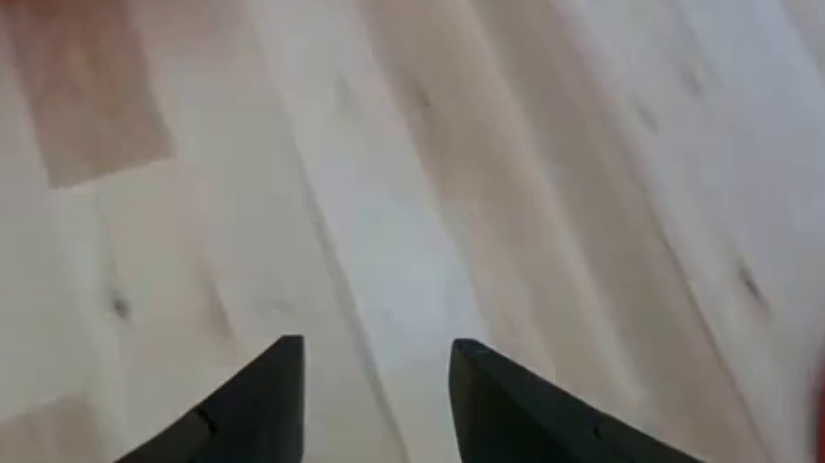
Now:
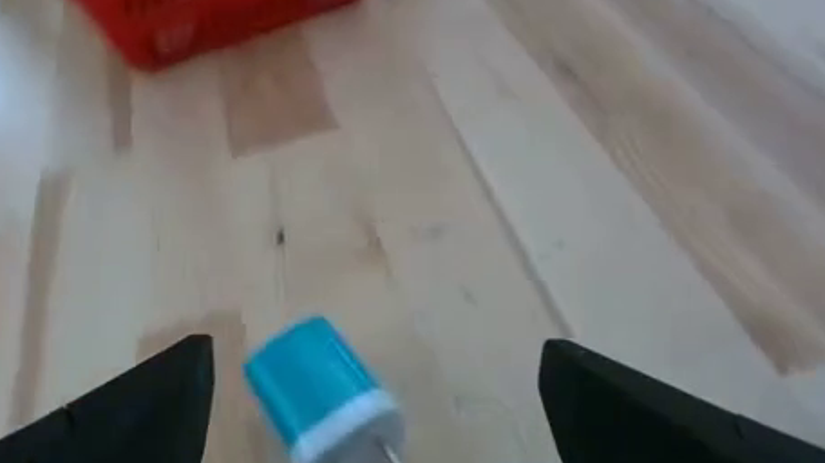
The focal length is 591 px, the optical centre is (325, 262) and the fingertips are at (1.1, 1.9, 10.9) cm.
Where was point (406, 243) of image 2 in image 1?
[253, 318]
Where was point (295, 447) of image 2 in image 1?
out of view
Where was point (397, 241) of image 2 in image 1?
[243, 316]
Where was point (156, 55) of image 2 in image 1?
out of view
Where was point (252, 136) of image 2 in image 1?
[71, 153]
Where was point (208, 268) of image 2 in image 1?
[42, 343]
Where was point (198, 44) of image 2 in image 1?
out of view
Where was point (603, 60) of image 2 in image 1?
[452, 77]
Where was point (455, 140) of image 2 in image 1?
[300, 181]
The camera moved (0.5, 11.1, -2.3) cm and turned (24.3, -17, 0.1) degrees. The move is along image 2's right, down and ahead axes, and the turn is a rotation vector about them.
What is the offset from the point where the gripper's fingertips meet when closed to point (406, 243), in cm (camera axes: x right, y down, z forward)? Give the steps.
In image 1: (253, 318)
Lens distortion: small
With the camera's turn undone = (253, 318) rotated by (-24.3, 17, -0.1) degrees = (435, 603)
Shift in y = 603 − 243 = 360 px
Pixels from centre = 603 − 262 = 341 px
Depth = (focal length × move down − pixels from centre × move ahead) / shift = (591 × 11.1 − 341 × (-2.3)) / 360 = (6560.1 − (-784.3)) / 360 = 7344.4 / 360 = 20.4 cm
Right of the camera = (x − centre x) × depth / focal length = (406 − 325) × 20.4 / 591 = 2.8 cm
Down from the camera = (y − centre y) × depth / focal length = (243 − 262) × 20.4 / 591 = -0.7 cm
From the fingertips = (right, down, depth) − fingertips = (2.8, -0.7, 20.4) − (1.1, 1.9, 10.9) = (1.7, -2.6, 9.5) cm
Between the fingers? no
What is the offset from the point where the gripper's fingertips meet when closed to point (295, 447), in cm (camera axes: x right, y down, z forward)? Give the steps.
In image 1: out of view, so can't triangulate
Depth ≈ 13.9 cm
Right of the camera = (x − centre x) × depth / focal length = (295 − 325) × 13.9 / 591 = -0.7 cm
Down from the camera = (y − centre y) × depth / focal length = (447 − 262) × 13.9 / 591 = 4.4 cm
From the fingertips = (right, down, depth) − fingertips = (-0.7, 4.4, 13.9) − (1.1, 1.9, 10.9) = (-1.8, 2.5, 3.0) cm
Between the fingers? no
